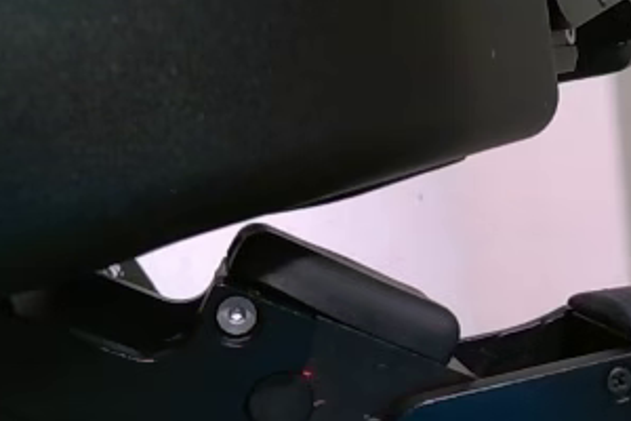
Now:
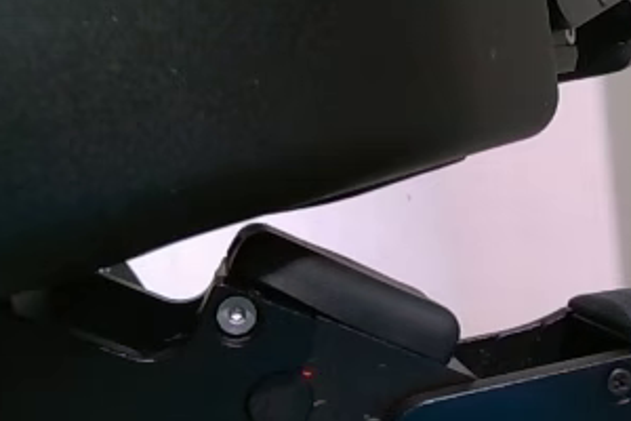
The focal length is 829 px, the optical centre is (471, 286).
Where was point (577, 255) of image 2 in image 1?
[590, 251]
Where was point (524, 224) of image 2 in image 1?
[535, 222]
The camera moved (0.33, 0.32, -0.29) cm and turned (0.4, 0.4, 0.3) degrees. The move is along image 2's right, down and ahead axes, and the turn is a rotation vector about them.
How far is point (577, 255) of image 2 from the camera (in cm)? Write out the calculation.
In image 1: (590, 251)
Lens distortion: small
With the camera's turn undone = (590, 251) rotated by (-0.4, -0.4, -0.3) degrees = (584, 256)
Shift in x = 584 − 577 = 7 px, too small to triangulate
Depth ≈ 61.0 cm
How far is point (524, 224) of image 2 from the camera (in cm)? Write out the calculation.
In image 1: (535, 222)
Lens distortion: small
With the camera's turn undone = (535, 222) rotated by (-0.4, -0.4, -0.3) degrees = (529, 228)
Shift in x = 529 − 524 = 5 px, too small to triangulate
Depth ≈ 60.5 cm
